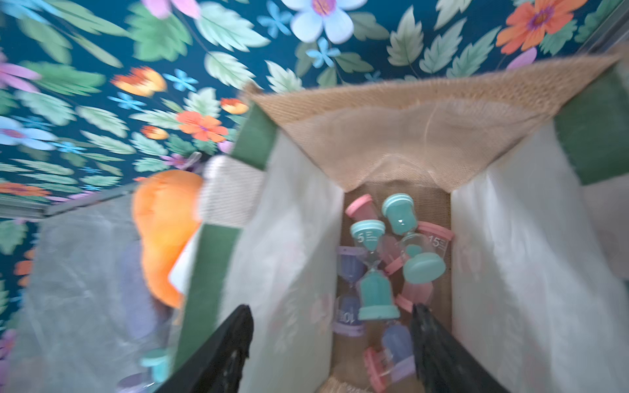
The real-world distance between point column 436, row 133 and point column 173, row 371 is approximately 20 cm.
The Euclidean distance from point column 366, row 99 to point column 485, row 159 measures 12 cm.
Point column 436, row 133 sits 15 cm from the camera.
